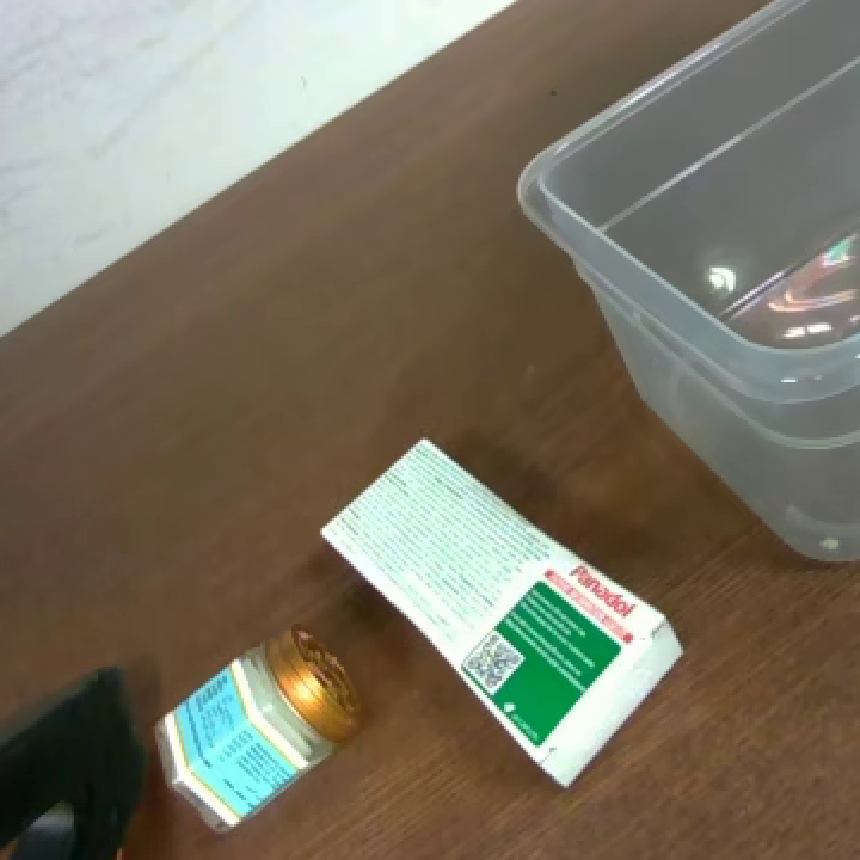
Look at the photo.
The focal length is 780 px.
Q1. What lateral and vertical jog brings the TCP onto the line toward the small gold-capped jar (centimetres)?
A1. left: 7.3 cm; down: 10.0 cm

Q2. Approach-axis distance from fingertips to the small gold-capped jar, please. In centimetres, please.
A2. 9.2 cm

